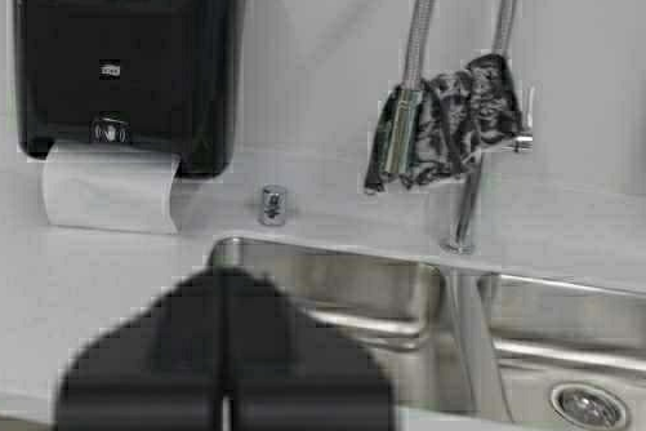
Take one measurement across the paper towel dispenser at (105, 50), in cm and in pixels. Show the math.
True span ~ 30.1 cm
Edges: (16, 50), (239, 50)
Apparent span = 239 - 16 = 223 px
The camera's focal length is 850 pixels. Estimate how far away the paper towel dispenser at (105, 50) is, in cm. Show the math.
Depth = focal length * true span / apparent span = 850 * 30.1 / 223 = 114.7 cm
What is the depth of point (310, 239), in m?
1.29
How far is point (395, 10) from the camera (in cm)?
121.7
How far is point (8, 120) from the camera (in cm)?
138.1
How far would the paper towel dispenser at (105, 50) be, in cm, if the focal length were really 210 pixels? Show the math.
Depth = focal length * true span / apparent span = 210 * 30.1 / 223 = 28.3 cm
